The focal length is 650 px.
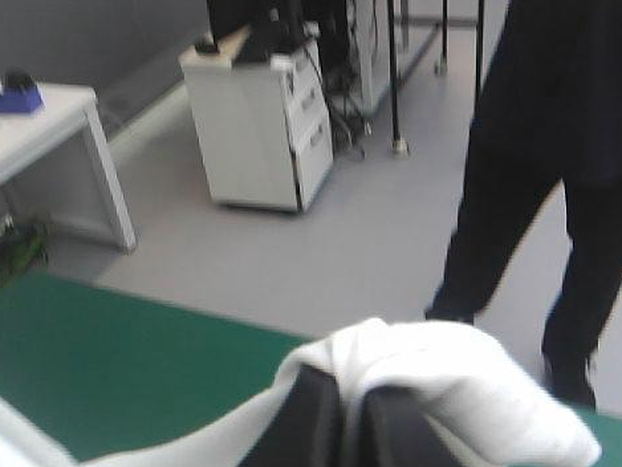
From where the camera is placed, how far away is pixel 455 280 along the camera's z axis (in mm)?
1644

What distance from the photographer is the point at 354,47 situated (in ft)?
9.732

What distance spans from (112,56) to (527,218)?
248.5 centimetres

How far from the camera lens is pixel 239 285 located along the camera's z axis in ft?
7.167

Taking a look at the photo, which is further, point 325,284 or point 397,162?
point 397,162

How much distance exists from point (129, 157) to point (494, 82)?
83.94 inches

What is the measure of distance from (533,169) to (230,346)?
743 mm

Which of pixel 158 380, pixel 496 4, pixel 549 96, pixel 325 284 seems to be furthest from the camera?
pixel 496 4

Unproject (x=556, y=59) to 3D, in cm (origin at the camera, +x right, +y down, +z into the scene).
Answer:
(42.3, -30.1, 111.9)

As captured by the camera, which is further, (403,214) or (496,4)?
(496,4)

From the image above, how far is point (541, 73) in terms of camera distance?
3.769 ft

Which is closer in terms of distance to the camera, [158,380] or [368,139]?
[158,380]

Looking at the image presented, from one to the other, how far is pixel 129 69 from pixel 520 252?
2235mm

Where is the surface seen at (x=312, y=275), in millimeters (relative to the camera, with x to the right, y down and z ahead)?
(5, 140, 2188)

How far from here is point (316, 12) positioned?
2695 millimetres

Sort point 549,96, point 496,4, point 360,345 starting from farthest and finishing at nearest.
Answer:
point 496,4
point 549,96
point 360,345

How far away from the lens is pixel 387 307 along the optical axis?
2.013 m

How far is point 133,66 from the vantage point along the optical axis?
343.8 cm

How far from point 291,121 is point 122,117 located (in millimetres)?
1258

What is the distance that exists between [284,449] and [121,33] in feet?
11.512

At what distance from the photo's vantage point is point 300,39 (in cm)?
232.6

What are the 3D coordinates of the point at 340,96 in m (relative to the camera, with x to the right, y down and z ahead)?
(0.134, -0.627, 2.987)

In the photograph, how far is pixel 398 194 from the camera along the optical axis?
8.395 feet
